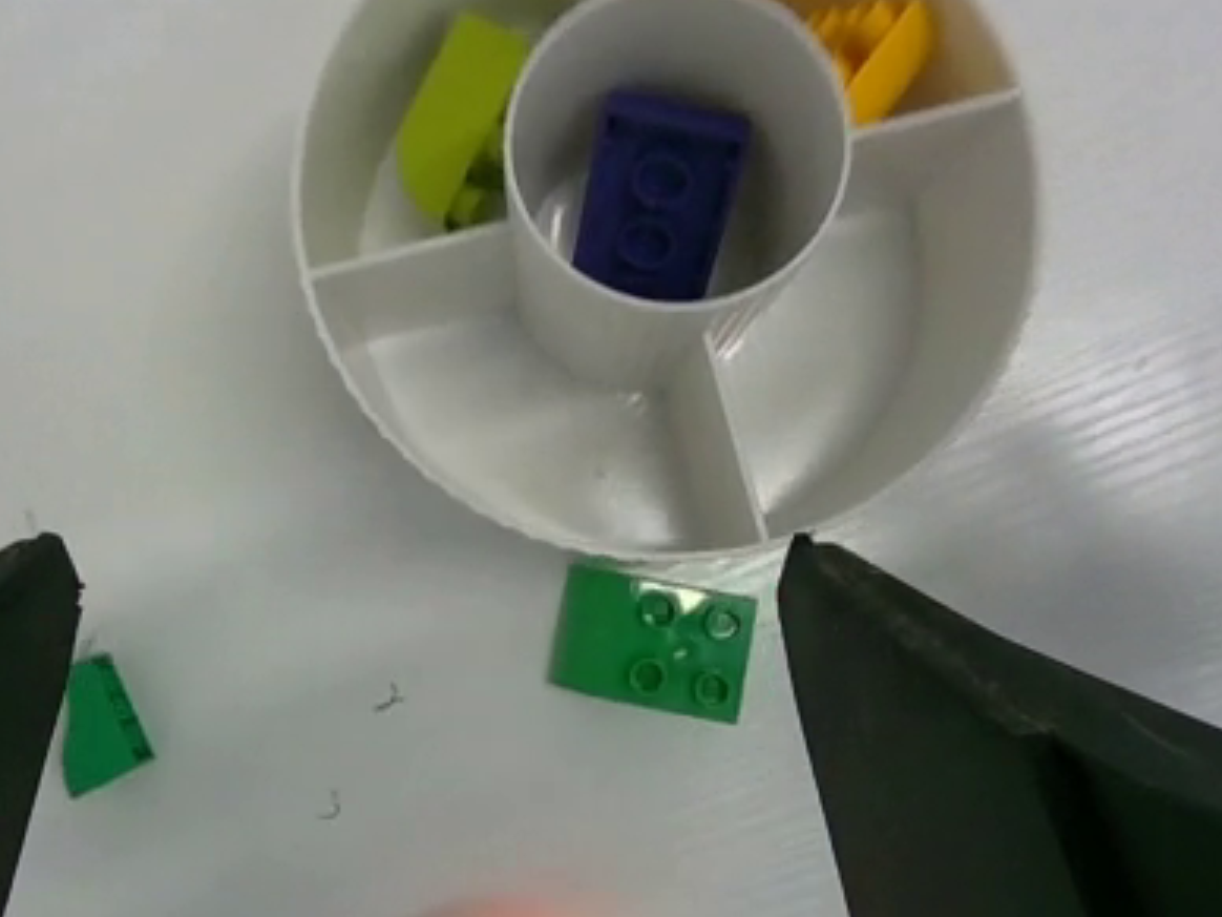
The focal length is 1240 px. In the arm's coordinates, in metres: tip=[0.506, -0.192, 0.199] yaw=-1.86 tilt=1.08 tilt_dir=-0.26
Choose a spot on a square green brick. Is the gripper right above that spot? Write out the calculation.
Square green brick: at (659, 647)
Going straight down, the gripper lands at: (490, 627)
Error right in the image ~ 0.043 m
Error up in the image ~ -0.006 m
Image right, in the arm's axes = (cos(yaw), sin(yaw)) = (cos(-1.86), sin(-1.86)) = (-0.285, -0.958)
Image up, in the arm's axes = (-sin(yaw), cos(yaw)) = (0.958, -0.285)
Move = error right * image right + error up * image up = 0.043 * (-0.285, -0.958) + (-0.006) * (0.958, -0.285) = (-0.018, -0.039) m
New position = tip + move = (0.506, -0.192) + (-0.018, -0.039) = (0.488, -0.231) m
Length of the move = sqrt((-0.018)**2 + (-0.039)**2) = 0.043 m
Lined up (within 0.02 m)? 0.043 >= 0.02, so no
